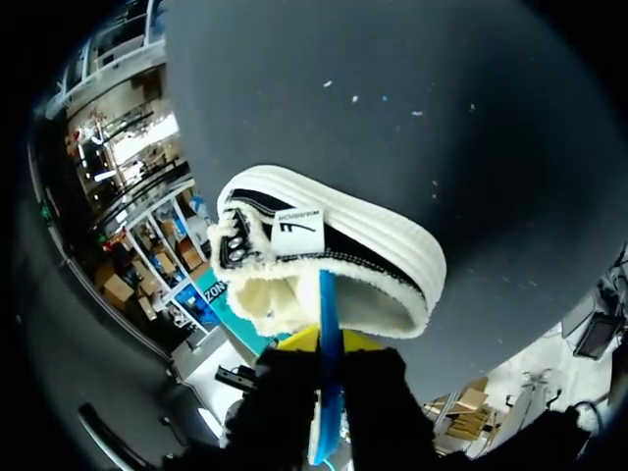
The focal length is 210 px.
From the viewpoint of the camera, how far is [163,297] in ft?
8.271

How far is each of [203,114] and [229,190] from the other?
6.33 inches

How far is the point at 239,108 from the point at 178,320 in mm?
4218

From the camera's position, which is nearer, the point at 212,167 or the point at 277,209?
the point at 277,209

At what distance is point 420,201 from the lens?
4.48 inches

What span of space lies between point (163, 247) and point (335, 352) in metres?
3.150

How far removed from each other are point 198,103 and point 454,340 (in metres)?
0.454

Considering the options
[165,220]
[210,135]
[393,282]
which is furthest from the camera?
[165,220]

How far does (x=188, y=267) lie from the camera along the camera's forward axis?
8.491 ft

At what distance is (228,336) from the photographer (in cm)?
192.5

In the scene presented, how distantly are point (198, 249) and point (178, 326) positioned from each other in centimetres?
216.6

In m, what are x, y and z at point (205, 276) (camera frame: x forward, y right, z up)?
(0.565, -0.383, -0.079)

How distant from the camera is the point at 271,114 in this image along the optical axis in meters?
0.145

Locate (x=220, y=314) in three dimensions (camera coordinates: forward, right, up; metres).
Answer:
(0.446, -0.266, -0.158)

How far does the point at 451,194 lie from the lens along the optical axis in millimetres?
97

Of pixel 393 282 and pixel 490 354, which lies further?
pixel 490 354

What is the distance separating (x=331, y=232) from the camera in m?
0.128

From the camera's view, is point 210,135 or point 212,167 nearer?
point 210,135

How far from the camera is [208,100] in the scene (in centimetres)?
18.8

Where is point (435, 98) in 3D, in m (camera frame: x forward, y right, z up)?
(0.070, 0.053, 0.075)

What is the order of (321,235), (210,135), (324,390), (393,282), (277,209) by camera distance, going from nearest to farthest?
(324,390) → (393,282) → (321,235) → (277,209) → (210,135)

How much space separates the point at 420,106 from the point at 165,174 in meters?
3.009

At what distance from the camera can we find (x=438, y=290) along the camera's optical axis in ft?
0.370
